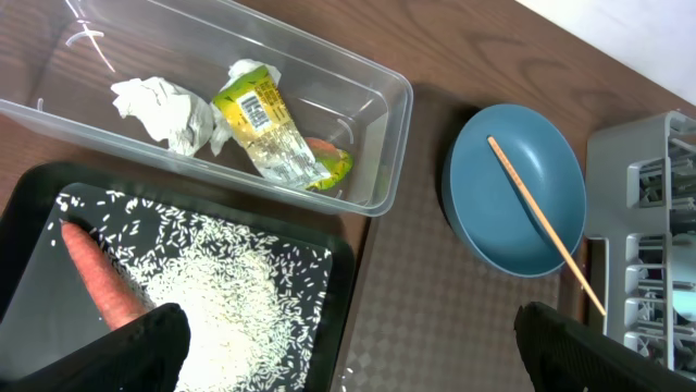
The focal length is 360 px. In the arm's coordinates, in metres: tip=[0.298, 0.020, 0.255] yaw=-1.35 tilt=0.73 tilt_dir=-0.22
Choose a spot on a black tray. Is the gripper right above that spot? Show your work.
Black tray: at (49, 178)
Spot straight below the gripper: (251, 280)
Gap right in the image ~ -0.170 m
Gap up in the image ~ 0.084 m
Image right, in the arm's axes = (cos(yaw), sin(yaw)) = (cos(-1.35), sin(-1.35)) = (0.219, -0.976)
Image up, in the arm's axes = (-sin(yaw), cos(yaw)) = (0.976, 0.219)
Move = gap right * image right + gap up * image up = -0.170 * (0.219, -0.976) + 0.084 * (0.976, 0.219) = (0.045, 0.184) m
Target = tip + move = (0.298, 0.020) + (0.045, 0.184) = (0.343, 0.204) m
Distance to move = sqrt(0.045**2 + 0.184**2) = 0.189 m
Lined up (within 0.02 m)? 0.189 >= 0.02, so no
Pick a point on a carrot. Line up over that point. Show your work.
Carrot: at (116, 303)
Spot straight below the gripper: (251, 280)
Gap right in the image ~ -0.105 m
Gap up in the image ~ -0.017 m
Image right, in the arm's axes = (cos(yaw), sin(yaw)) = (cos(-1.35), sin(-1.35)) = (0.219, -0.976)
Image up, in the arm's axes = (-sin(yaw), cos(yaw)) = (0.976, 0.219)
Move = gap right * image right + gap up * image up = -0.105 * (0.219, -0.976) + (-0.017) * (0.976, 0.219) = (-0.040, 0.099) m
Target = tip + move = (0.298, 0.020) + (-0.040, 0.099) = (0.258, 0.119) m
Distance to move = sqrt((-0.040)**2 + 0.099**2) = 0.107 m
Lined up before the move (within 0.02 m)? 0.107 >= 0.02, so no
